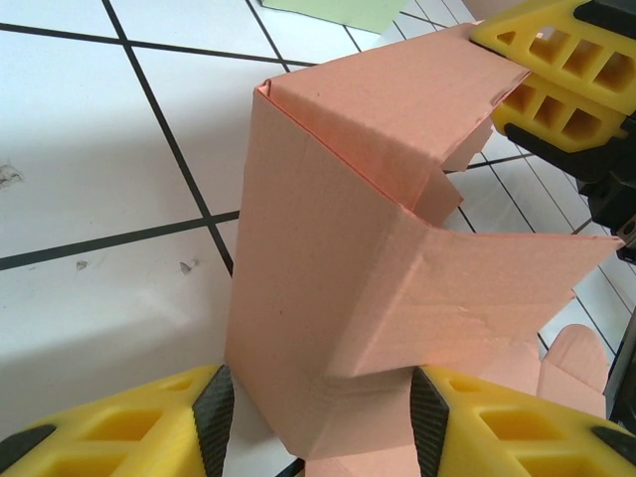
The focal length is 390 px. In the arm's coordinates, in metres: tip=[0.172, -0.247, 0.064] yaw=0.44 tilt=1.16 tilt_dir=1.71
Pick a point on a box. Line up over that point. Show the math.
Box: at (328, 278)
Going straight down, the gripper lands at: (322, 383)
Offset right in the picture: about -0.015 m
Offset up in the picture: about 0.013 m
Picture right, in the arm's axes = (cos(yaw), sin(yaw)) = (cos(0.44), sin(0.44)) = (0.905, 0.426)
Picture up, in the arm's axes = (-sin(yaw), cos(yaw)) = (-0.426, 0.905)
Move = offset right * picture right + offset up * picture up = -0.015 * (0.905, 0.426) + 0.013 * (-0.426, 0.905) = (-0.019, 0.005) m
Target = tip + move = (0.172, -0.247) + (-0.019, 0.005) = (0.153, -0.242) m
Distance to move = sqrt((-0.019)^2 + 0.005^2) = 0.01965 m
Lined up before the move (within 0.02 m)? 0.01965 < 0.02, so yes
